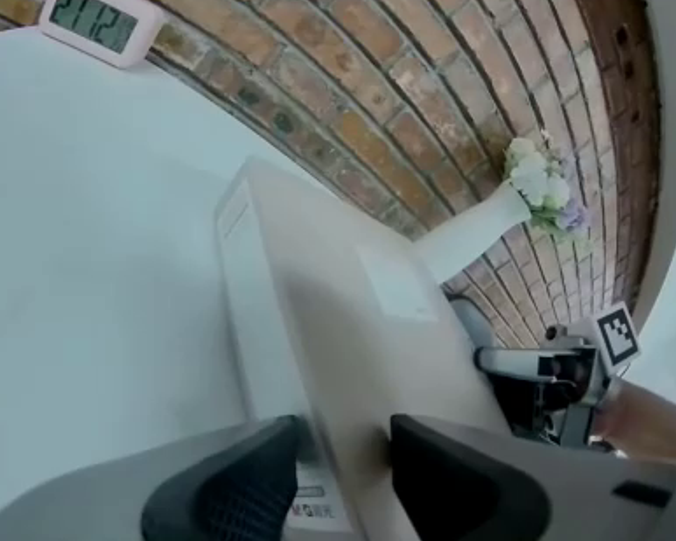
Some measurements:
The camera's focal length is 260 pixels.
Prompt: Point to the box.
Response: 345,305

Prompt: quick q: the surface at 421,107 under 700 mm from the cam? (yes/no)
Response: yes

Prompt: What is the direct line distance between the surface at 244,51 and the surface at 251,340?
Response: 384 mm or so.

